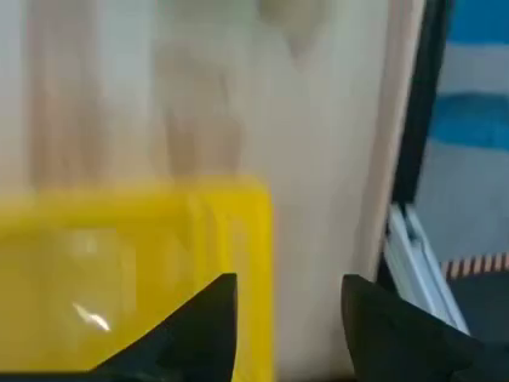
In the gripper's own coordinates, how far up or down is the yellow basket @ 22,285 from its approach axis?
down: 3.1 cm
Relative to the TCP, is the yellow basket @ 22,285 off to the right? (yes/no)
no
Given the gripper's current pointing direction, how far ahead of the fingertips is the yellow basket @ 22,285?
5.8 cm
